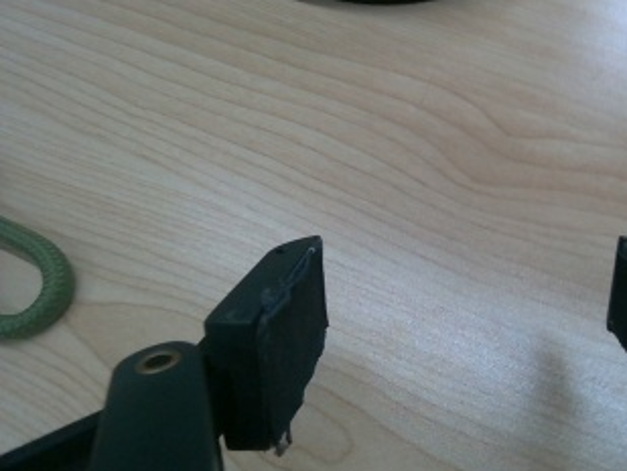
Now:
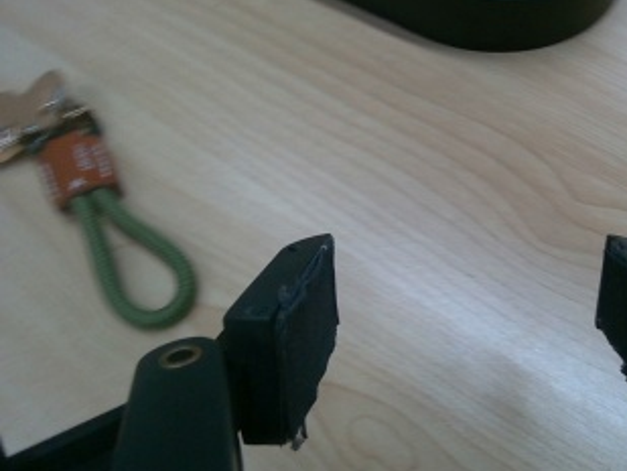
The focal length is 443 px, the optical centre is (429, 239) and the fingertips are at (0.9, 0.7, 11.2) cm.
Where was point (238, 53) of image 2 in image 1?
[123, 34]
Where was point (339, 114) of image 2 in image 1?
[240, 81]
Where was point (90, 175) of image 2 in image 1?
out of view
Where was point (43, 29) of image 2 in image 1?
out of view
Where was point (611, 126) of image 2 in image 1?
[539, 61]
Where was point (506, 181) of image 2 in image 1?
[429, 126]
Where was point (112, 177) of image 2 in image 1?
out of view
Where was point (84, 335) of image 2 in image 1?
out of view
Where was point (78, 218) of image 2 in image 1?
out of view
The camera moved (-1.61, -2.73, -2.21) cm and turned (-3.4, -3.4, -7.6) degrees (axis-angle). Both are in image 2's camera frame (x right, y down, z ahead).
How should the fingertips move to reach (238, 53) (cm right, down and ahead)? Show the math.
In image 1: (123, 34)
Lens distortion: small
Corrected for the turn = (123, 34) rotated by (3.4, 3.4, 7.6) degrees = (182, -28)
Parallax in y = -28 - 53 = -81 px
Pixels from centre = -28 - 239 = -267 px
Depth = (focal length * move down - pixels from centre * move ahead) / parallax = (443 * (-2.73) - (-267) * (-2.21)) / (-81) = (-1209.39 - 590.07) / (-81) = -1799.46 / (-81) = 22.2 cm
Right of the camera ~ -9.7 cm
Down from the camera ~ -9.4 cm
From the fingertips = (right, down, depth) - fingertips = (-9.7, -9.4, 22.2) - (0.9, 0.7, 11.2) = (-10.6, -10.1, 11.0) cm
Is that point where the fingertips would close? no
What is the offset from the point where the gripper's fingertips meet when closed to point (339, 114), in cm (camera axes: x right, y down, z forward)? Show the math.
In image 1: (240, 81)
Lens distortion: small
Corrected for the turn = (240, 81) rotated by (3.4, 3.4, 7.6) degrees = (290, 32)
Parallax in y = 32 - 114 = -82 px
Pixels from centre = 32 - 239 = -207 px
Depth = (focal length * move down - pixels from centre * move ahead) / parallax = (443 * (-2.73) - (-207) * (-2.21)) / (-82) = (-1209.39 - 457.47) / (-82) = -1666.86 / (-82) = 20.3 cm
Right of the camera = (x - centre x) * depth / focal length = (339 - 429) * 20.3 / 443 = -4.1 cm
Down from the camera = (y - centre y) * depth / focal length = (114 - 239) * 20.3 / 443 = -5.7 cm
From the fingertips = (right, down, depth) - fingertips = (-4.1, -5.7, 20.3) - (0.9, 0.7, 11.2) = (-5.0, -6.4, 9.1) cm
Is that point where the fingertips would close? no
